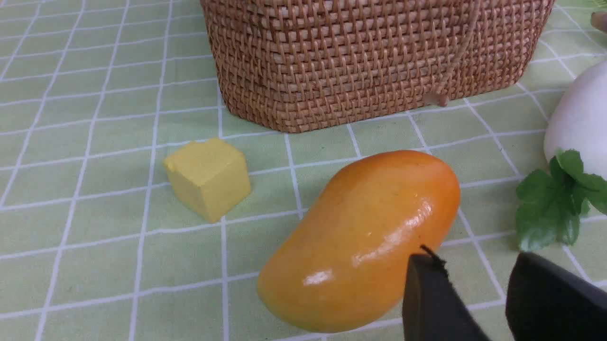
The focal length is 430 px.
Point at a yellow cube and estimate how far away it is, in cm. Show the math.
Position in the image: (205, 167)
Edges: (184, 146), (234, 205)
Apparent span = sqrt((234 - 184)^2 + (205 - 146)^2) = 77 px
Actual span: about 4.9 cm
Depth = focal length * actual span / apparent span = 430 * 4.9 / 77 = 27.4 cm
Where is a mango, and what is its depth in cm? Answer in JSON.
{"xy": [382, 211], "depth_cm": 20.3}
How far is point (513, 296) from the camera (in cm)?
11.4
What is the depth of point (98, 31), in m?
0.452
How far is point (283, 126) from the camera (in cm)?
32.3
